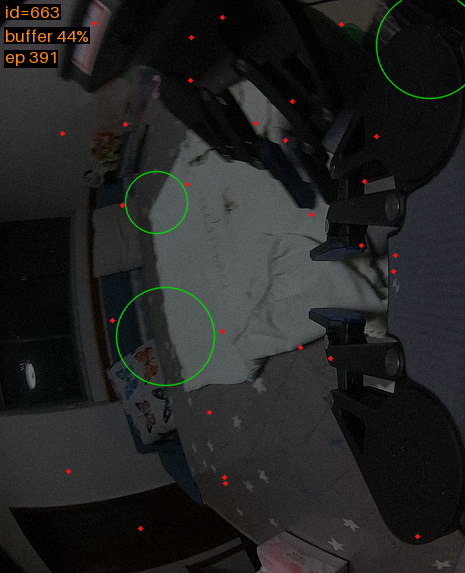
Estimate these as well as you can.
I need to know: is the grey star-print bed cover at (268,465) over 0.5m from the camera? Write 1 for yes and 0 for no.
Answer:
0
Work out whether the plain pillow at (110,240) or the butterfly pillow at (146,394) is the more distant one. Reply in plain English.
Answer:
The more distant is the plain pillow.
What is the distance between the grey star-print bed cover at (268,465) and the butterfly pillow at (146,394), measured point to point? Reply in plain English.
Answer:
About 1.488m.
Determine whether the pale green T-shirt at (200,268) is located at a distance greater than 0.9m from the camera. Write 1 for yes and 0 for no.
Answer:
0
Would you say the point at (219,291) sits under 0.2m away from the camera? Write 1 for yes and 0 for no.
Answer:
0
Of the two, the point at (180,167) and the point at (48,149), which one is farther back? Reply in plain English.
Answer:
My answer is the point at (48,149).
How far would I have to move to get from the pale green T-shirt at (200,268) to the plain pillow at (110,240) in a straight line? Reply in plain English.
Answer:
It comes to 1.817m.
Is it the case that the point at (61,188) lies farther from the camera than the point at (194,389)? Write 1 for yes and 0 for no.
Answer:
1
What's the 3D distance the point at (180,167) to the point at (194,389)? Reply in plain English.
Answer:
That's roughly 0.398m.
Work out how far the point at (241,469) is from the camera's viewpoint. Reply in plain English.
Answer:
I'd estimate 0.353m.
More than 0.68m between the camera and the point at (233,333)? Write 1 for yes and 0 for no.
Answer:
0
